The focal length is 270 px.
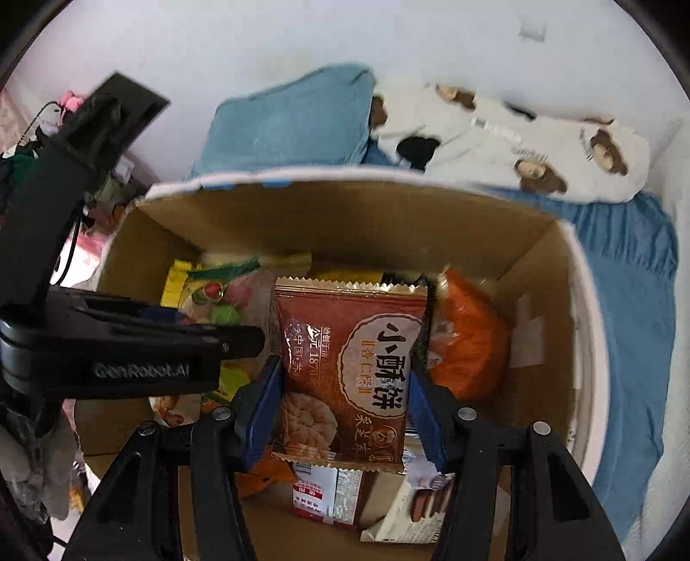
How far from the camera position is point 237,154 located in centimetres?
90.6

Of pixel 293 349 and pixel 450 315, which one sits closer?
pixel 293 349

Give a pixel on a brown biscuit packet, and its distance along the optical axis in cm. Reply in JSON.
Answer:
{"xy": [349, 371], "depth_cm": 10.6}

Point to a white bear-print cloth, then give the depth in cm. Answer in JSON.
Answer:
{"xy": [518, 143], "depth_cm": 61.8}

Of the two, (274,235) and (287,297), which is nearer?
(287,297)

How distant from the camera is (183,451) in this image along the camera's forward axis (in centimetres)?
5.8

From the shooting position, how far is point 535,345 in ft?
0.460

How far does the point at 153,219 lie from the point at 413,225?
10.17 inches

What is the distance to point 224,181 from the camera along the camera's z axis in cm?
17.2

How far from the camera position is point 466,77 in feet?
2.121

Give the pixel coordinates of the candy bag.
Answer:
(220, 298)

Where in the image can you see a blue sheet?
(630, 311)

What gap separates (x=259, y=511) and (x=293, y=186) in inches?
11.32

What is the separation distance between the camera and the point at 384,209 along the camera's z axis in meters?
0.168

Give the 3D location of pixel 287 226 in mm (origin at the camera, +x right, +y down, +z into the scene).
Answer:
(-45, -52, 208)

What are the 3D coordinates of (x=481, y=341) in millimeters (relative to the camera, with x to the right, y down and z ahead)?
(94, 35, 161)

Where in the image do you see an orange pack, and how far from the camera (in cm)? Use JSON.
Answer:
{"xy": [470, 341], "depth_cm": 16.2}

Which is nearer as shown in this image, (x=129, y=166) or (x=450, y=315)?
(x=450, y=315)

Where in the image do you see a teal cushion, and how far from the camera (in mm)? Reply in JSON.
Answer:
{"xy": [293, 121], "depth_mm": 856}

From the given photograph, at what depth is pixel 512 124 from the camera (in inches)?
24.55

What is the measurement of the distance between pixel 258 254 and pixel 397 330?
20.0 cm

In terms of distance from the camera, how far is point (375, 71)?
75.8 centimetres

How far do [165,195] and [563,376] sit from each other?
325 mm
